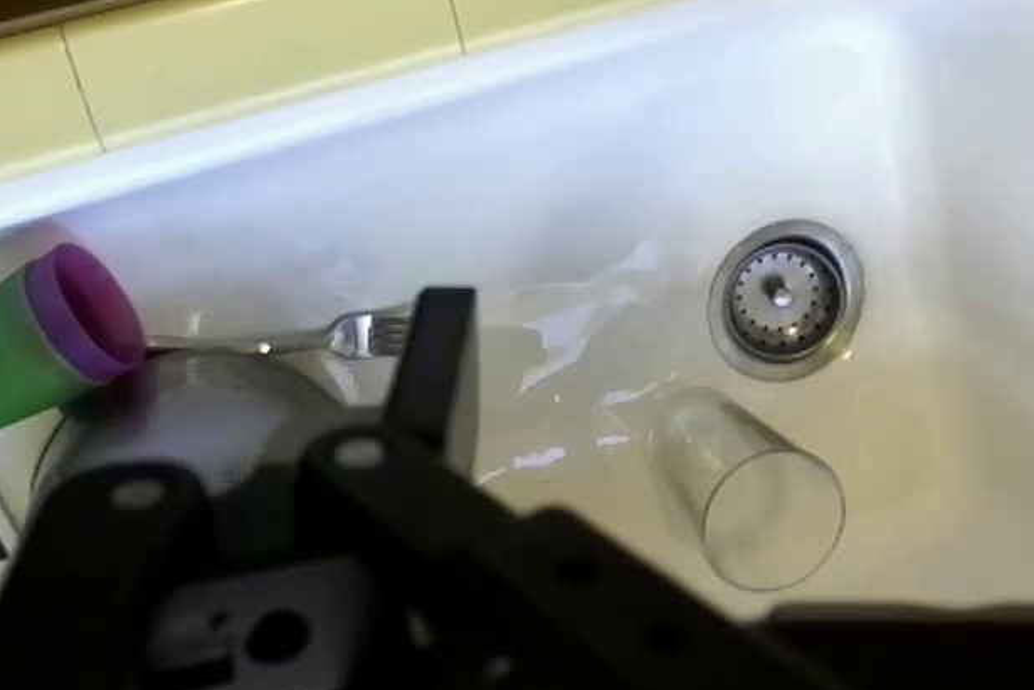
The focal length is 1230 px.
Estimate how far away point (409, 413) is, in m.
0.13
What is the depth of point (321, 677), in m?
0.12
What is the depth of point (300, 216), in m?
0.71
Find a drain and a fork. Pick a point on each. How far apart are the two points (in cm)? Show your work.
Drain: pixel (784, 307), depth ≈ 82.1 cm
Fork: pixel (365, 337), depth ≈ 73.3 cm
Gap in the image plane ≈ 26.4 cm
Depth gap = 82.1 - 73.3 = 8.8 cm
Total distance = sqrt(gap in the image plane^2 + depth gap^2) = sqrt(26.4^2 + 8.8^2) = 27.8 cm
